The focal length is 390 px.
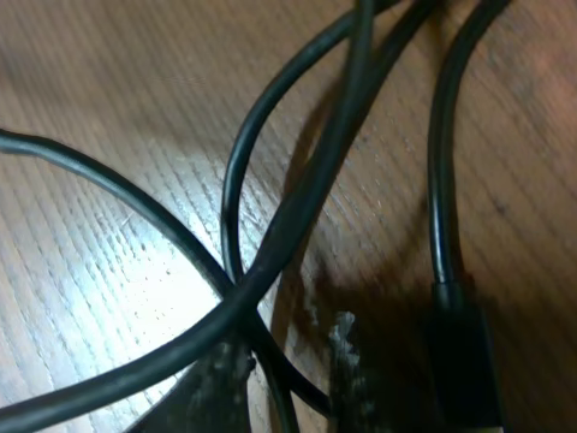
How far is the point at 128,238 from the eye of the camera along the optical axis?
4.90 inches

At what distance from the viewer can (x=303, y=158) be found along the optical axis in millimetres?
110

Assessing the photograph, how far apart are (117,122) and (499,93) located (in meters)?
0.111

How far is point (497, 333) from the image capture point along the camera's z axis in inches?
3.92

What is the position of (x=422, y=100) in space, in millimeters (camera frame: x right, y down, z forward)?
(35, -30, 103)

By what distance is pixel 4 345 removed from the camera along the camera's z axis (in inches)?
5.43

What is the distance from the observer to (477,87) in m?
0.100

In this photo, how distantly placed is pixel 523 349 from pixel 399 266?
3.6 centimetres

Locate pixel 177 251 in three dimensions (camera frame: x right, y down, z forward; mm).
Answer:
(-35, 11, 120)

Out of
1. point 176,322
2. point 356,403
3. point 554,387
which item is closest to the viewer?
point 356,403

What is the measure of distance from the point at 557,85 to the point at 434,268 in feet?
0.175

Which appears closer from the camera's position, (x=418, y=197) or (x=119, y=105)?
(x=418, y=197)

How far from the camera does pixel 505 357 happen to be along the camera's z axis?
9.9 centimetres

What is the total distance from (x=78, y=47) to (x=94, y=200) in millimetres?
51

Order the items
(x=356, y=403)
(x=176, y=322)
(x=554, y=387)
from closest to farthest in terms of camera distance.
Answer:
(x=356, y=403) → (x=554, y=387) → (x=176, y=322)

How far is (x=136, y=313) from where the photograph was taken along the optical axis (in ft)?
0.408

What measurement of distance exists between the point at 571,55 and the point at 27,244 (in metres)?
0.172

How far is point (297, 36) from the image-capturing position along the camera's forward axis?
11.0 cm

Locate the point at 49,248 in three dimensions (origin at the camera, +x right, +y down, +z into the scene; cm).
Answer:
(-8.2, 1.1, 13.2)

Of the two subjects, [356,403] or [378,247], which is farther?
[378,247]

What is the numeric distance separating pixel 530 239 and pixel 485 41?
0.051 metres

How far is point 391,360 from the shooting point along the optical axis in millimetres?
106

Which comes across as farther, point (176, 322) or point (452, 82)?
point (176, 322)
